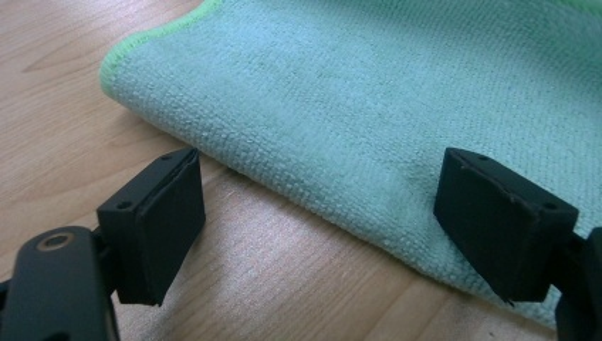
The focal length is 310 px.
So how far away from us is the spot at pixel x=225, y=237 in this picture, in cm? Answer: 9.8 cm
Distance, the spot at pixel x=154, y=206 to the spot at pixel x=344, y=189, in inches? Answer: 1.9 in
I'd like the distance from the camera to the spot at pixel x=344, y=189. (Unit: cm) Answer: 8.6 cm
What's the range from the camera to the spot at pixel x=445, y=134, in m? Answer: 0.100 m
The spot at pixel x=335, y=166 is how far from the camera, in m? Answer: 0.089 m
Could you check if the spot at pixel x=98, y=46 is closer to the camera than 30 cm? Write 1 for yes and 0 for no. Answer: 1
